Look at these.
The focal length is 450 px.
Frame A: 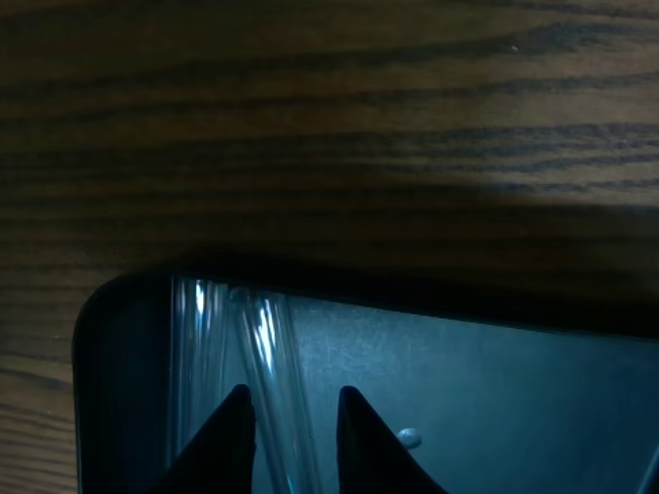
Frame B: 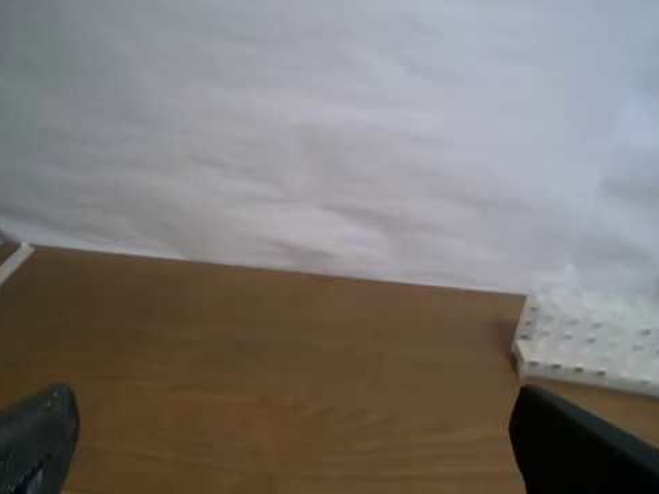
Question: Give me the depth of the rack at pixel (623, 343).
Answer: Approximately 473 mm

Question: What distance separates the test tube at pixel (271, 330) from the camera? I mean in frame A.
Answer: Approximately 141 mm

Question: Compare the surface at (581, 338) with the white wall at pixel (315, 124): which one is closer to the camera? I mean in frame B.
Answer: The surface at (581, 338)

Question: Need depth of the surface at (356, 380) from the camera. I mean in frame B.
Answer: Approximately 472 mm

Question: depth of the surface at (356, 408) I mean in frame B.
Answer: Approximately 436 mm

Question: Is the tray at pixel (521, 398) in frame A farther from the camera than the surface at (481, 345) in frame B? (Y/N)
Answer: N

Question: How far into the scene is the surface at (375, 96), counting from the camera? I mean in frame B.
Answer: Approximately 557 mm

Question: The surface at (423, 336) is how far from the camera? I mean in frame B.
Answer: Approximately 550 mm

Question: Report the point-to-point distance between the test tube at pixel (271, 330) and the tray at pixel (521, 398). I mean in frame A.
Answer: Approximately 86 mm

